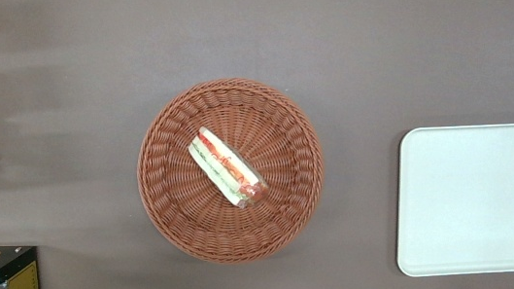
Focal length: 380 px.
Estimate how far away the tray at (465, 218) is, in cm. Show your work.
Real size ≈ 25.2 cm
Edge pixels: (465, 126), (465, 272)
Size in the image = 272 - 126 = 146 px
Distance = focal length · real size / size in the image = 380 · 25.2 / 146 = 65.6 cm
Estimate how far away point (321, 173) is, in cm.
56.9
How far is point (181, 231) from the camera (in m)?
0.60
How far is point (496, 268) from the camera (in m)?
0.66
